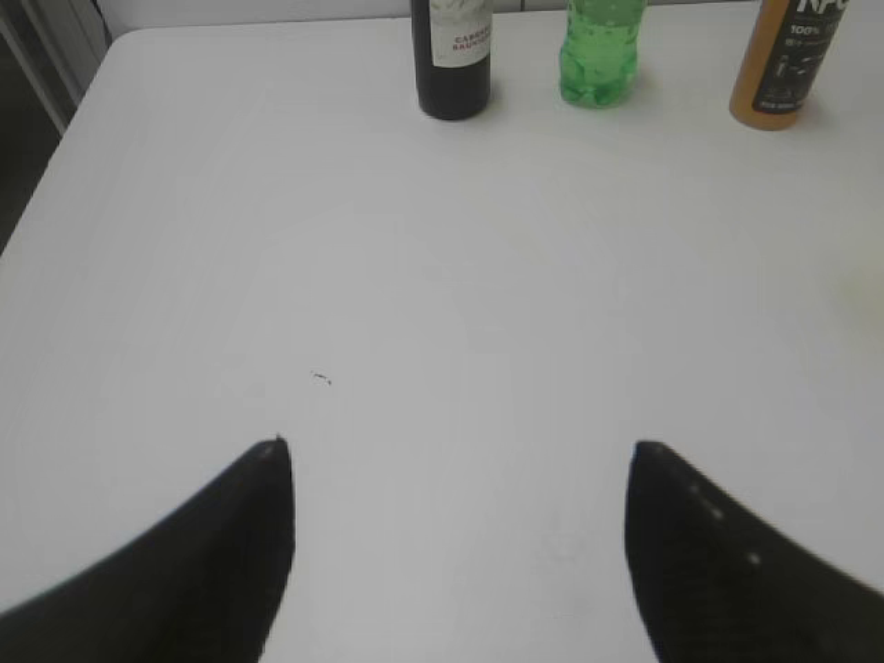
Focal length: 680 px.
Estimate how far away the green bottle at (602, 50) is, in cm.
49.9
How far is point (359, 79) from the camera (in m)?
0.56
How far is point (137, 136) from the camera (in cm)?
51.4
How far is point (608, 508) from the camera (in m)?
0.32
